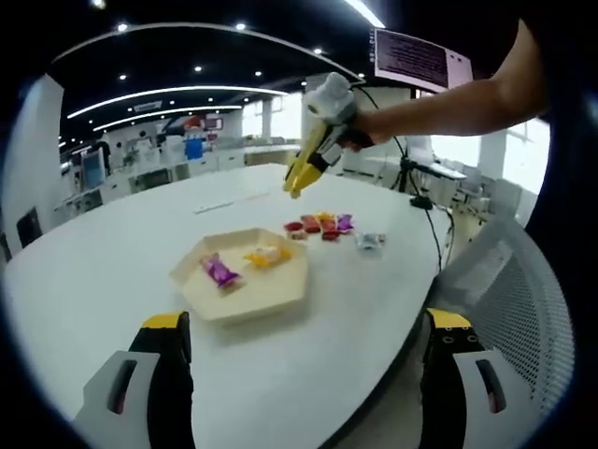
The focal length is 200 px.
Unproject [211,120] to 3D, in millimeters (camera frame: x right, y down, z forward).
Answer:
(-2537, -2904, 4312)

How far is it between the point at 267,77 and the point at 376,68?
4.855 metres

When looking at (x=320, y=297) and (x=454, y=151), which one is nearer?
(x=320, y=297)

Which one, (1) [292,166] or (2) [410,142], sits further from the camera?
(2) [410,142]

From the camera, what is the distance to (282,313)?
23.4cm

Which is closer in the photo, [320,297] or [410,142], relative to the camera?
[320,297]

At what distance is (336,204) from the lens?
2.023ft

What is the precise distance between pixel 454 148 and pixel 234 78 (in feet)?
18.269

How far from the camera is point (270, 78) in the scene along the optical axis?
4109mm

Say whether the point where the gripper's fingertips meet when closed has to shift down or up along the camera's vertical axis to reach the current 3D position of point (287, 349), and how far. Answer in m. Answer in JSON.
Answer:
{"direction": "down", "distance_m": 0.082}

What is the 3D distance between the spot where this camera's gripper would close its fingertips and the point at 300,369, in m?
0.102

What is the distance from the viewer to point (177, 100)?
13.954 ft

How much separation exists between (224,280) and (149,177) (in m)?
3.298

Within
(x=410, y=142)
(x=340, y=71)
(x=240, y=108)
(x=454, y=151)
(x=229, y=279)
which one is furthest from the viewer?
(x=240, y=108)

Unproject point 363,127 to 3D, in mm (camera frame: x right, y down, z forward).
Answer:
(96, -166, 288)

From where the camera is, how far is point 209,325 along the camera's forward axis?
204 mm

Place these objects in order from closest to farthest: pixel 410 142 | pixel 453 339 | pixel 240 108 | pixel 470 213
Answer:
pixel 453 339 → pixel 410 142 → pixel 470 213 → pixel 240 108

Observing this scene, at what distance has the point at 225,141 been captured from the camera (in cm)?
397.1

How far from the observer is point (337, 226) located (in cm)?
45.2

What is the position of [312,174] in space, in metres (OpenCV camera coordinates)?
(0.010, -0.085, 0.305)

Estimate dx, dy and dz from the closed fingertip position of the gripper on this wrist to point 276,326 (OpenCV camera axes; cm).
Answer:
(-3.3, 6.8, 9.1)

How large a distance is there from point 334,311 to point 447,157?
466.2cm

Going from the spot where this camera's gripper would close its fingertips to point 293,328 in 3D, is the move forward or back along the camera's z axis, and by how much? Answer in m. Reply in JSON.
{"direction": "forward", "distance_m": 0.090}

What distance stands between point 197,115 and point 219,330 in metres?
6.932

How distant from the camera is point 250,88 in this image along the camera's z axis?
14.721 ft

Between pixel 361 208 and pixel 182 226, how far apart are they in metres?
0.517

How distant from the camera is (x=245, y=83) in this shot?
4.288m
